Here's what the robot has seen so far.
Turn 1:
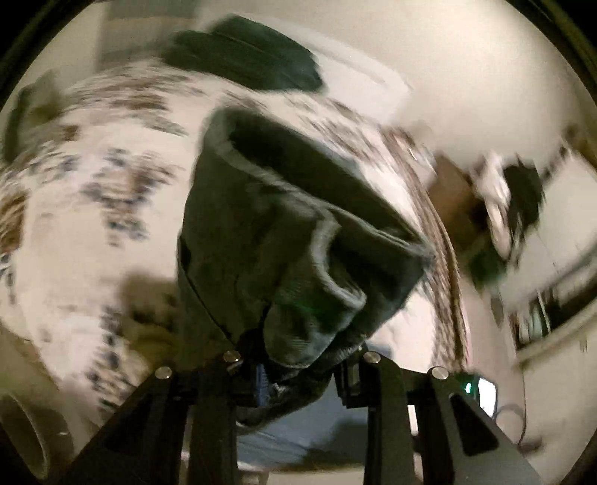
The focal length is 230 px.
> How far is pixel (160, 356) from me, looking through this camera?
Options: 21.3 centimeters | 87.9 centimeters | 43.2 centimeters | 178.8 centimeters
21.3 centimeters
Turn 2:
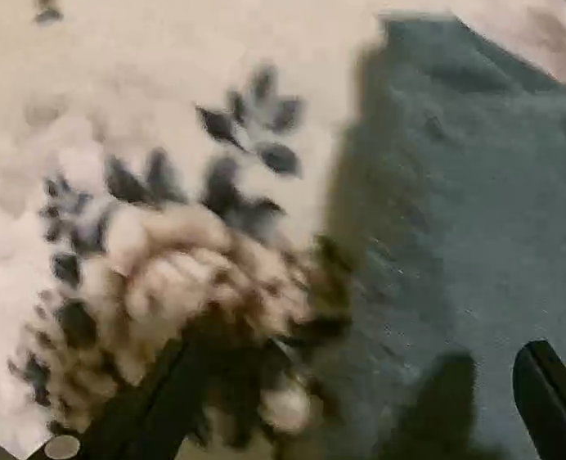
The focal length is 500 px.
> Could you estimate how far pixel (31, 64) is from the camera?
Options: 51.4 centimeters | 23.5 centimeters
23.5 centimeters
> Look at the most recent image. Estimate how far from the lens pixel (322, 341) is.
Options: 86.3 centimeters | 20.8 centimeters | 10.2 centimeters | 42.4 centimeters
20.8 centimeters
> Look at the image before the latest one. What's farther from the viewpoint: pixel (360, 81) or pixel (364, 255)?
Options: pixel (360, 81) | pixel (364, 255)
pixel (360, 81)
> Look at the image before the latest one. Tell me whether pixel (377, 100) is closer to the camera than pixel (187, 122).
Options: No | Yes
No
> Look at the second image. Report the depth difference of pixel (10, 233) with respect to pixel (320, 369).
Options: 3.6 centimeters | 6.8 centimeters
3.6 centimeters
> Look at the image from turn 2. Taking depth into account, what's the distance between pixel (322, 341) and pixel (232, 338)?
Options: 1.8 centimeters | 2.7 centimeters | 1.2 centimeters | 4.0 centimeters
4.0 centimeters
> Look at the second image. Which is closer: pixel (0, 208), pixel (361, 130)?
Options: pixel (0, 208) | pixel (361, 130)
pixel (361, 130)
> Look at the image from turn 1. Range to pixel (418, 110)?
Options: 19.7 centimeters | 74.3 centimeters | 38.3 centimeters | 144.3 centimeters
144.3 centimeters
